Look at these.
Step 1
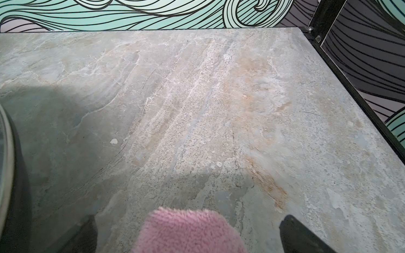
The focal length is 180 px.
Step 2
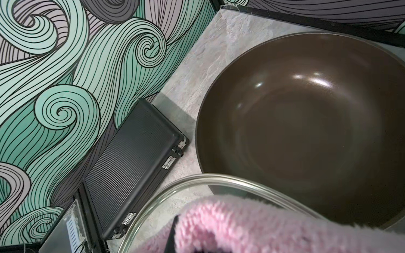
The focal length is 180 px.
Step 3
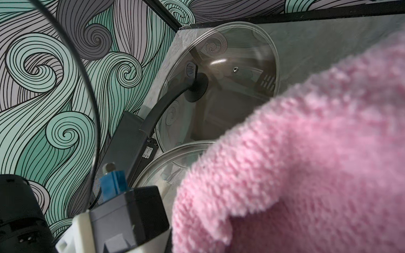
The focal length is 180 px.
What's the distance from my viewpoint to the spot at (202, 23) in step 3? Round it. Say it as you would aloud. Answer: Sixty-five centimetres.
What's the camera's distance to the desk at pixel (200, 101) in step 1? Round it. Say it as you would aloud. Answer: Twenty-five centimetres.
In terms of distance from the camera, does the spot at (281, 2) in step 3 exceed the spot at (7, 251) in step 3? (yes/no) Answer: Yes.
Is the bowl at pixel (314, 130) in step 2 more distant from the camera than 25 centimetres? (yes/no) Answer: Yes.
